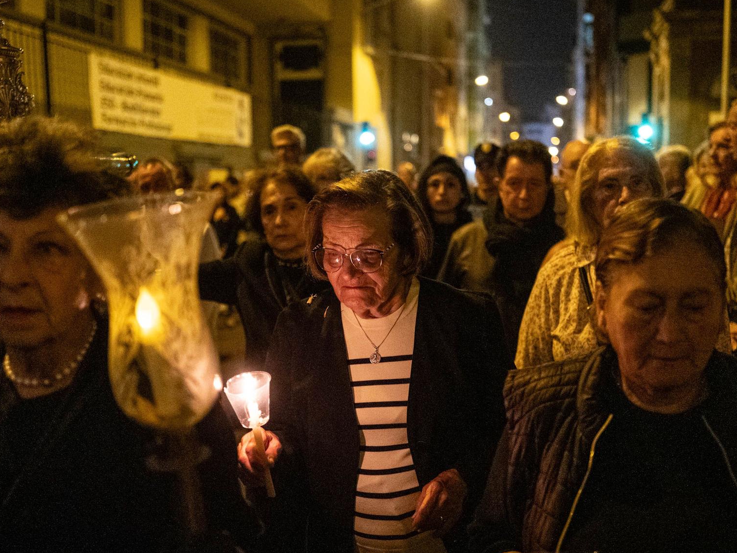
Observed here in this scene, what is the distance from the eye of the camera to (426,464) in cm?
245

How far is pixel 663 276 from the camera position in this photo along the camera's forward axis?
1.79m

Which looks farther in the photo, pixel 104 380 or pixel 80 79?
pixel 80 79

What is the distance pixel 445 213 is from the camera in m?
6.02

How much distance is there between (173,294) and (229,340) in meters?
7.69

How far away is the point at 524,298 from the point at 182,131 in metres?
11.6

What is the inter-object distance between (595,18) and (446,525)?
6022 cm

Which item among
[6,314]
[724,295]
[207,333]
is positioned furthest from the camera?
[724,295]

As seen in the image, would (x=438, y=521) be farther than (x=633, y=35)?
No

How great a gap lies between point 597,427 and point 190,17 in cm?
1766

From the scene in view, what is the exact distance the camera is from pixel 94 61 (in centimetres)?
1158

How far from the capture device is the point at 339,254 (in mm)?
2537

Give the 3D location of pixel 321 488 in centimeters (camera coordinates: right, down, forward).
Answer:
(-16, 73, 251)

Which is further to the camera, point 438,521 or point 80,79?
point 80,79

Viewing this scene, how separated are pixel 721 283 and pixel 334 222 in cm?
126

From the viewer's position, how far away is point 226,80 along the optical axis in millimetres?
19715

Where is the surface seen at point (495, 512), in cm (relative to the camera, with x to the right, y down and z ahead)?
(35, 66, 205)

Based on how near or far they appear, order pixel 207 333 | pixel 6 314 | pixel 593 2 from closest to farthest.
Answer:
pixel 207 333, pixel 6 314, pixel 593 2

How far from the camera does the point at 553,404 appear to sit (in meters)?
2.01

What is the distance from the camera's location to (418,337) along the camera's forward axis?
8.39 ft

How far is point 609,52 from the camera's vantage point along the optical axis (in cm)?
4513

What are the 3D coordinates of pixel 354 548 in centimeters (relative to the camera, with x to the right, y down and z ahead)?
(-5, 92, 249)

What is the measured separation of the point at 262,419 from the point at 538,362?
1253 mm
